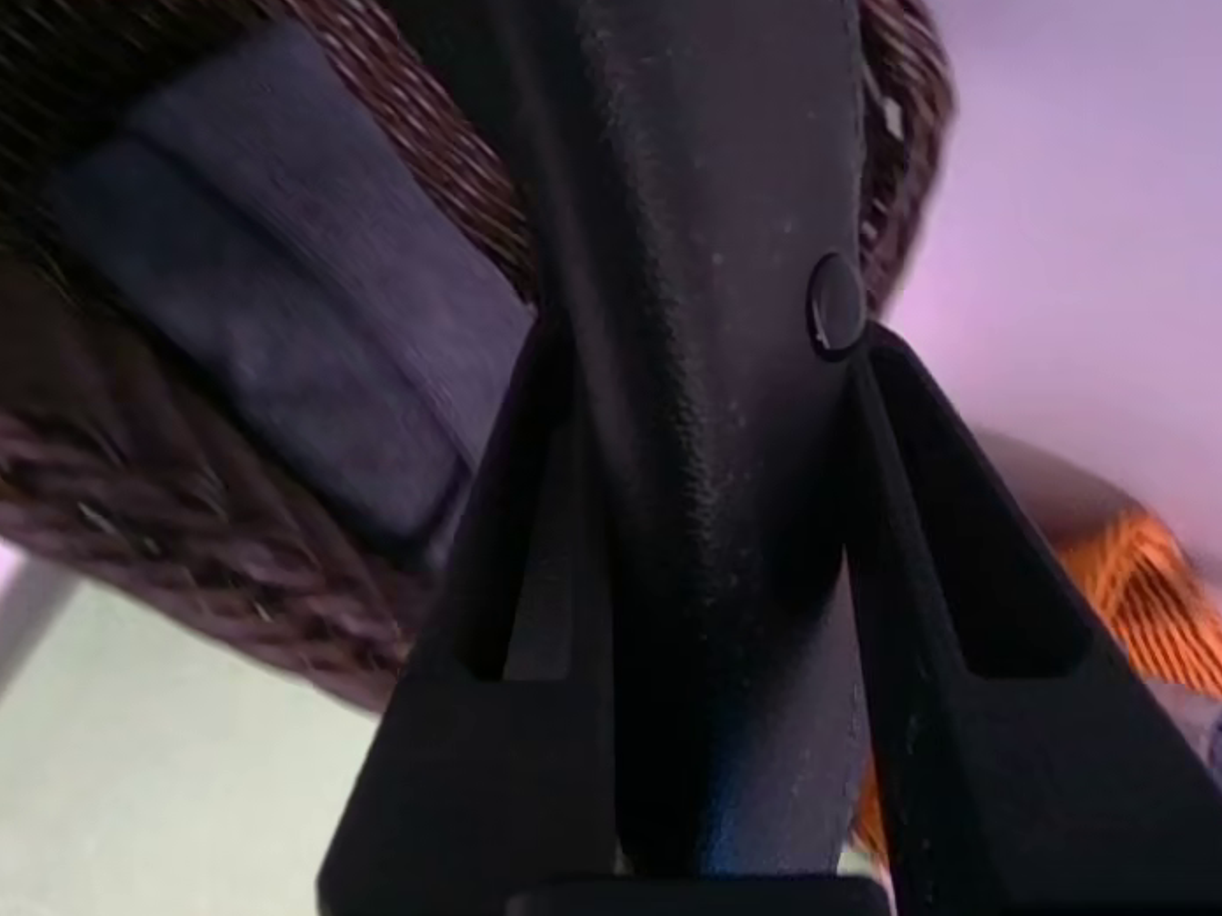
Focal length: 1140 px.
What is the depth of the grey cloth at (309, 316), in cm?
23.1
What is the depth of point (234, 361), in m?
0.227
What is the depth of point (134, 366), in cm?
21.9
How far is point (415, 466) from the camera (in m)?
0.234
